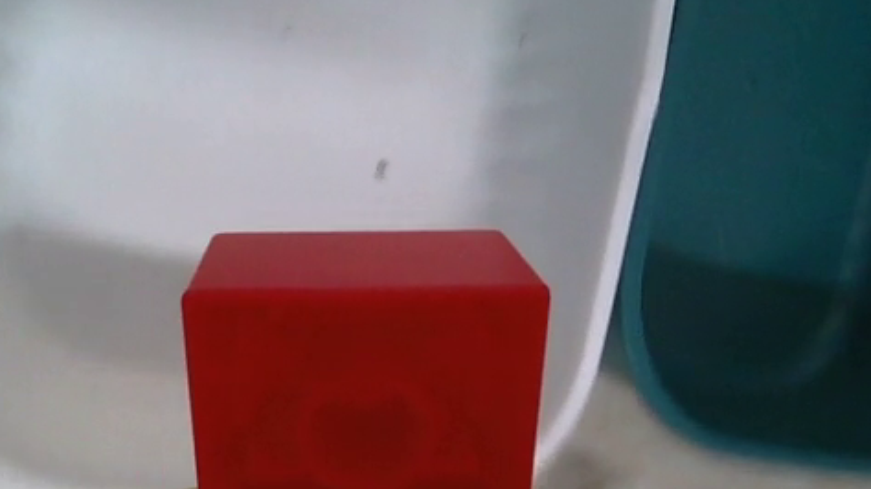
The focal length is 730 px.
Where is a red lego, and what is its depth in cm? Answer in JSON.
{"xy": [364, 366], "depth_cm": 6.2}
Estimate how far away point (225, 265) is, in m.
0.066
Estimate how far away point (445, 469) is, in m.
0.065
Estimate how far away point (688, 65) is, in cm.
25.1
